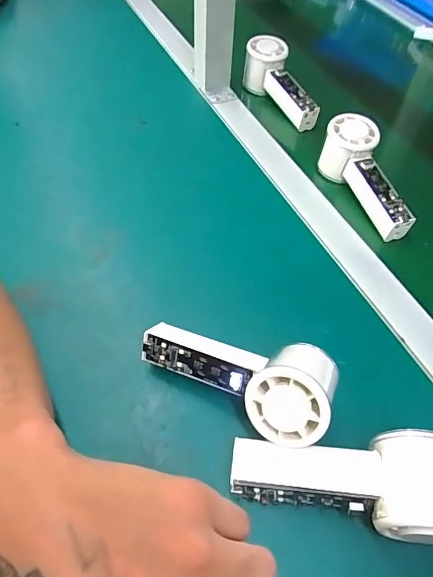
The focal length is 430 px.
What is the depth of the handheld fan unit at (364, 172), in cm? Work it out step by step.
Opposite edges: (335, 116), (387, 242)
Actual span ≈ 15.1 cm
Span in pixels = √((387 - 335)² + (242 - 116)²) = 136 px
Depth = focal length · actual span / span in pixels = 430 · 15.1 / 136 = 47.7 cm
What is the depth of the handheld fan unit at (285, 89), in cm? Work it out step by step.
Opposite edges: (252, 37), (302, 132)
Actual span ≈ 14.6 cm
Span in pixels = √((302 - 252)² + (132 - 37)²) = 107 px
Depth = focal length · actual span / span in pixels = 430 · 14.6 / 107 = 58.7 cm
